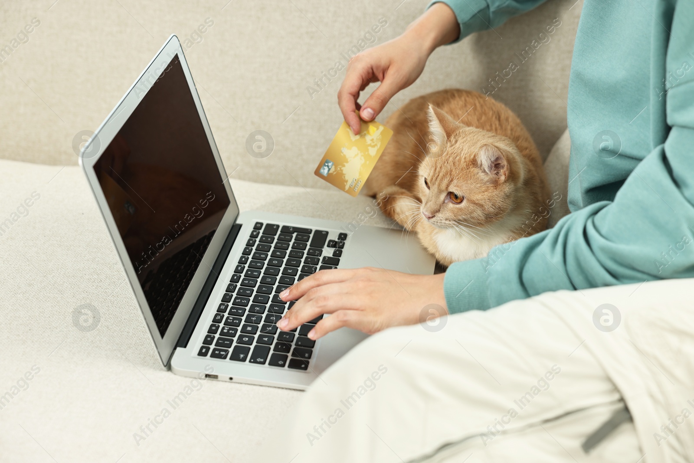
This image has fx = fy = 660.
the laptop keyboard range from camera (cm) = 66.7
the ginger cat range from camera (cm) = 72.3
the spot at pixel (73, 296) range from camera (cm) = 69.3
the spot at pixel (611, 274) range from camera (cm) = 54.4
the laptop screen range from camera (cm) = 63.2
